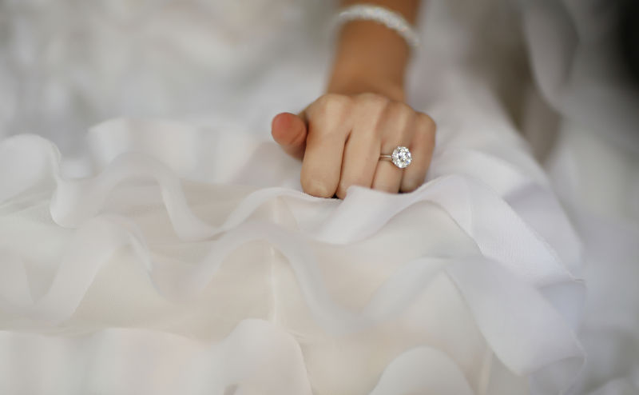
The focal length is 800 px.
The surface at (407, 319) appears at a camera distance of 408 millimetres.
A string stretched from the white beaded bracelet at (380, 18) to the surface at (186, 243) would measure 272 millimetres.
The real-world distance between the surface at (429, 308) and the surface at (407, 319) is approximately 12 millimetres.
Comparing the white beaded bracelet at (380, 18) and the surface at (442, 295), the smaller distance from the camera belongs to the surface at (442, 295).
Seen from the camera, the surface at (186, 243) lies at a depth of 432 millimetres.
